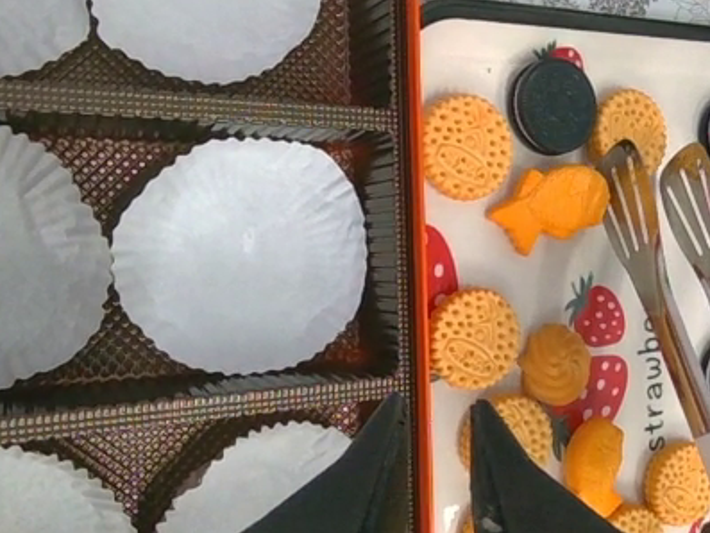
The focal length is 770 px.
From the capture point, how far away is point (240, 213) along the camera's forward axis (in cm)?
32.1

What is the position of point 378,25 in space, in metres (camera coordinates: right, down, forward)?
(0.010, -0.095, 0.311)

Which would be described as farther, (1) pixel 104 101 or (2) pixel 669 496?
(2) pixel 669 496

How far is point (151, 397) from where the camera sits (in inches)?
10.84

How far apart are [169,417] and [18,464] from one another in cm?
5.3

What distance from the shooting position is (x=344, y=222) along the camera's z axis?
1.075 ft

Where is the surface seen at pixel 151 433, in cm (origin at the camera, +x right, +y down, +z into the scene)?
(-7.7, 6.4, 30.3)

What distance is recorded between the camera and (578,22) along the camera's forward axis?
382mm

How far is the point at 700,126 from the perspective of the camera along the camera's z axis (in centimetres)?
41.5

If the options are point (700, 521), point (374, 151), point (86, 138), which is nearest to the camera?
point (86, 138)

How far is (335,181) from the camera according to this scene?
1.074 ft

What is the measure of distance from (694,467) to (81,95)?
352 mm

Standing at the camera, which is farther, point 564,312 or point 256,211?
point 564,312

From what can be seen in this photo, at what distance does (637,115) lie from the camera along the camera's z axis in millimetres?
390

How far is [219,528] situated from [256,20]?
7.86 inches

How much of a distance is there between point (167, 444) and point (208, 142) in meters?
0.117

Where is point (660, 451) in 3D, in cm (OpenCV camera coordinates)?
(17.0, 10.3, 40.5)

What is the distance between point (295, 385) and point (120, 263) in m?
0.079

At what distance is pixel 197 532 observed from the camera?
0.294m

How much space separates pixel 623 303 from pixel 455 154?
130 mm

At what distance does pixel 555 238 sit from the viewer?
38.0cm

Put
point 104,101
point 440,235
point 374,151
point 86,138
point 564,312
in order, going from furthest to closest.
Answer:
point 564,312 → point 440,235 → point 374,151 → point 86,138 → point 104,101

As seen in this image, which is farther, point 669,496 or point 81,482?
point 669,496
